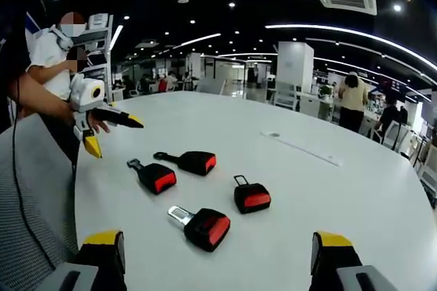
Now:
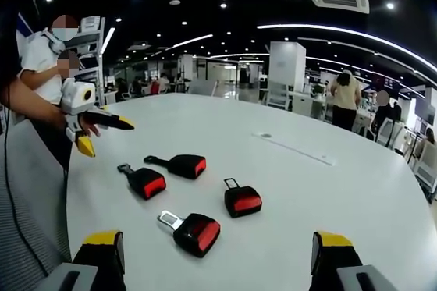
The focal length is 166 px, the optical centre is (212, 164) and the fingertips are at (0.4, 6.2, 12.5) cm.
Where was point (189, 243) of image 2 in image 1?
[200, 237]
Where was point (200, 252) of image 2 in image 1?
[211, 246]
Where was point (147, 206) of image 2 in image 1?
[157, 201]
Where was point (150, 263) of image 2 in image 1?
[159, 257]
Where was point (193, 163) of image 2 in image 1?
[203, 160]
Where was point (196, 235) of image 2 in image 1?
[206, 229]
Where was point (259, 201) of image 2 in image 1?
[268, 198]
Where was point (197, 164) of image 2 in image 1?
[207, 160]
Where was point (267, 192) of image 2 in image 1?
[275, 189]
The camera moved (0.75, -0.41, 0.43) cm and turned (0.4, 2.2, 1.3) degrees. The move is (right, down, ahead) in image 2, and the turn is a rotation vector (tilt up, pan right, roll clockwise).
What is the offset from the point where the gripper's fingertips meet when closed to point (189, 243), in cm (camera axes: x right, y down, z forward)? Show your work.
Match in image 1: (200, 237)
Lens distortion: small
Without the rotation = (200, 237) rotated by (-0.4, -2.2, -1.3) degrees = (195, 239)
Parallax in x = 195 − 189 = 6 px, too small to triangulate
Depth by eye ≈ 18.7 cm
Right of the camera ≈ -2.7 cm
Down from the camera ≈ 9.7 cm
From the fingertips = (right, down, depth) − fingertips = (-2.7, 9.7, 18.7) − (0.4, 6.2, 12.5) = (-3.1, 3.5, 6.2) cm
Between the fingers? no
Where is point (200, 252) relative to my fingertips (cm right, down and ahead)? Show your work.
Match in image 1: (211, 246)
Lens distortion: too large to triangulate
Depth by eye ≈ 18.2 cm
Right of the camera ≈ -1.4 cm
Down from the camera ≈ 10.7 cm
From the fingertips = (right, down, depth) − fingertips = (-1.4, 10.7, 18.2) − (0.4, 6.2, 12.5) = (-1.8, 4.5, 5.7) cm
Between the fingers? no
